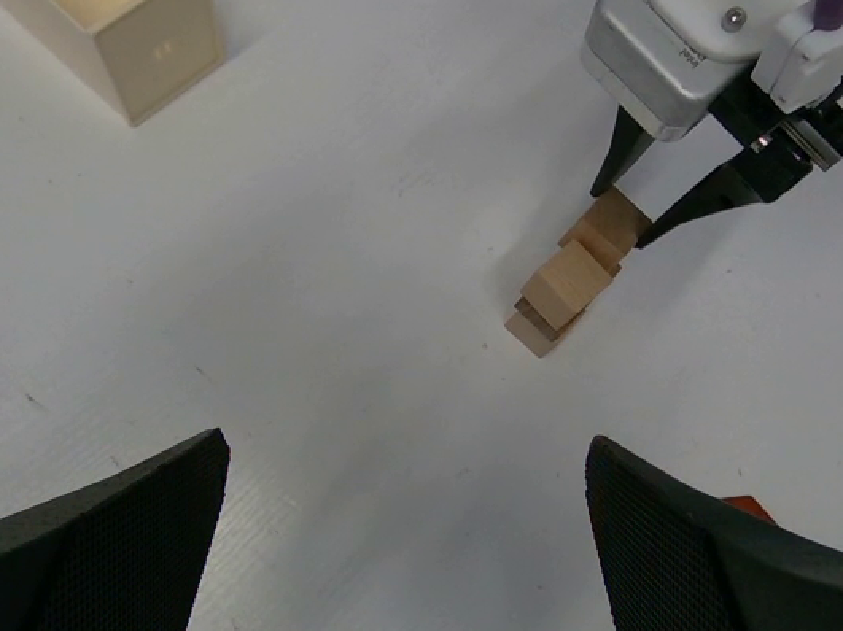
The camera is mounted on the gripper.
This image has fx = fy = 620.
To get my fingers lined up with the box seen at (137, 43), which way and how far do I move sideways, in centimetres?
15.1 centimetres left

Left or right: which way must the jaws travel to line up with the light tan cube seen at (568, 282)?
right

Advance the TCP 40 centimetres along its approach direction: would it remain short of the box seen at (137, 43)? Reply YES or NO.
NO

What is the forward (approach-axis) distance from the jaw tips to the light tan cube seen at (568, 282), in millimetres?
154 millimetres

